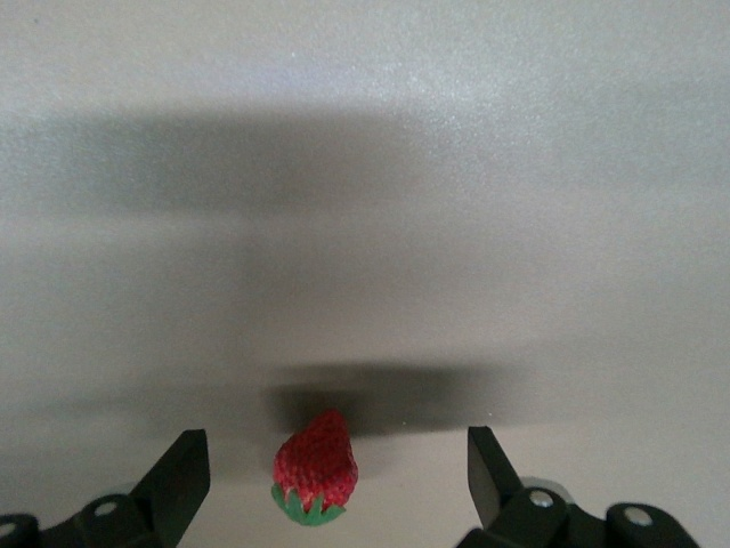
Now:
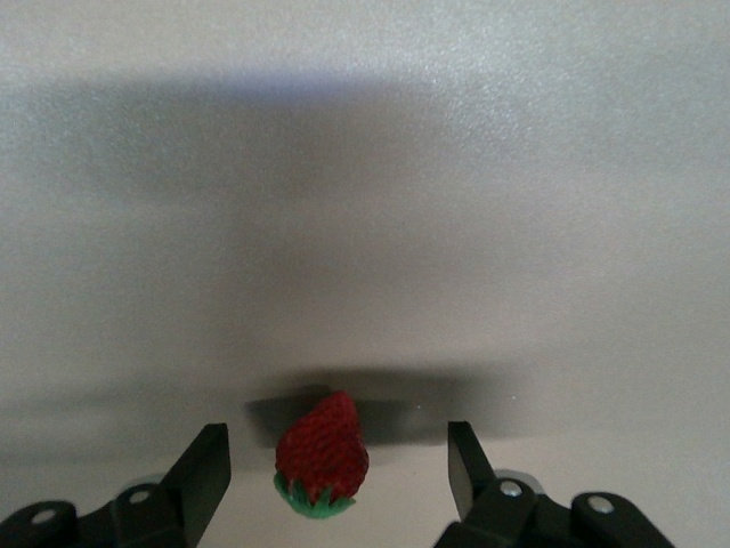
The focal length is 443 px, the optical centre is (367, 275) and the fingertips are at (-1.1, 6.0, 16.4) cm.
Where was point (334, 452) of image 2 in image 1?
[326, 465]
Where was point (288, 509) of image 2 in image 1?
[284, 515]
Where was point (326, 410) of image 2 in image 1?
[319, 426]
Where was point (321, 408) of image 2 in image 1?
[314, 424]
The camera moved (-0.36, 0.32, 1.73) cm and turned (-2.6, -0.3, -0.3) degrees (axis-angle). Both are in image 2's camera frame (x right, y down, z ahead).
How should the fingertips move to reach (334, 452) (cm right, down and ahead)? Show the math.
Same point in image 1: (326, 465)
Lens distortion: small
Without the rotation = (326, 465) rotated by (2.6, 0.3, 0.3) degrees = (328, 441)
Shift in y = 441 - 452 = -11 px
Pixels from centre = 441 - 275 = 166 px
Depth = (focal length * move down - pixels from centre * move ahead) / shift = (443 * 0.32 - 166 * 1.73) / (-11) = (141.76 - 287.18) / (-11) = -145.42 / (-11) = 13.2 cm
Right of the camera = (x - centre x) * depth / focal length = (334 - 367) * 13.2 / 443 = -1.0 cm
Down from the camera = (y - centre y) * depth / focal length = (452 - 275) * 13.2 / 443 = 5.3 cm
Offset = (right, down, depth) - fingertips = (-1.0, 5.3, 13.2) - (-1.1, 6.0, 16.4) = (0.1, -0.7, -3.2) cm
Between the fingers? maybe
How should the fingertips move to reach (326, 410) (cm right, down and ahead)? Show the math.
Same point in image 1: (319, 426)
Lens distortion: small
Without the rotation = (319, 426) rotated by (2.6, 0.3, 0.3) degrees = (321, 404)
Shift in y = 404 - 410 = -6 px, too small to triangulate
Depth ≈ 14.7 cm
Right of the camera = (x - centre x) * depth / focal length = (326 - 367) * 14.7 / 443 = -1.4 cm
Down from the camera = (y - centre y) * depth / focal length = (410 - 275) * 14.7 / 443 = 4.5 cm
Offset = (right, down, depth) - fingertips = (-1.4, 4.5, 14.7) - (-1.1, 6.0, 16.4) = (-0.3, -1.5, -1.7) cm
Between the fingers? maybe
